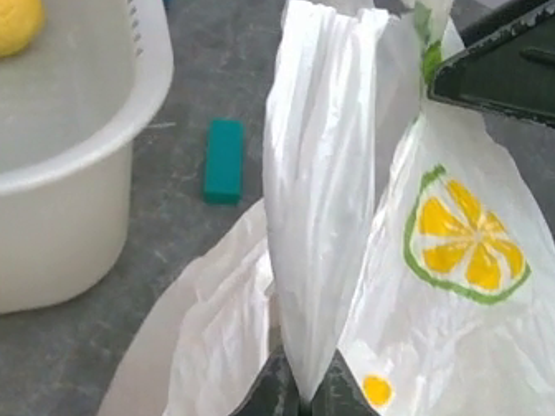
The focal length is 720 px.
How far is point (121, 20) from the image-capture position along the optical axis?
1.477ft

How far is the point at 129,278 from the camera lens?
0.470 metres

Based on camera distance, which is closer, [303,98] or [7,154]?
[303,98]

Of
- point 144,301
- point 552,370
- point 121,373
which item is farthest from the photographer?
point 144,301

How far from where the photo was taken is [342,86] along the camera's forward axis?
0.112 metres

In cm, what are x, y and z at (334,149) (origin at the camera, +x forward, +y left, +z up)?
(11.3, -0.9, 0.9)

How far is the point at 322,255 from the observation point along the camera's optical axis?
11.4cm

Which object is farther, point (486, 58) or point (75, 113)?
point (75, 113)

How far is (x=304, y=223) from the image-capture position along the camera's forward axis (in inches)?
4.42

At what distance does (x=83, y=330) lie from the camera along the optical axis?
44.1cm

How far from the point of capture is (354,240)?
116mm

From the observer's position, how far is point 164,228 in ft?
1.641

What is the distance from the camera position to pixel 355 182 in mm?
115

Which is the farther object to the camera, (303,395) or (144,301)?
(144,301)

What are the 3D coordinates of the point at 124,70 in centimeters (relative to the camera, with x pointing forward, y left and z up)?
(45.3, 9.3, 8.3)

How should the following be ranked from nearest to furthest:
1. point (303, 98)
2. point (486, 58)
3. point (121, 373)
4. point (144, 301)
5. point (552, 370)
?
point (303, 98) → point (486, 58) → point (552, 370) → point (121, 373) → point (144, 301)

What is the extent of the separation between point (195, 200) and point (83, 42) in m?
0.164

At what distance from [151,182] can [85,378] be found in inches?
6.33

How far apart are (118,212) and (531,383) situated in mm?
256

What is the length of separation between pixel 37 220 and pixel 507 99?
0.235 meters

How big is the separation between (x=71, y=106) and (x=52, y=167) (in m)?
0.241

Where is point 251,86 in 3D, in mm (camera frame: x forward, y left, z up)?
(607, 20, 99)

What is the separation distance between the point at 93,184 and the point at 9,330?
0.127 metres
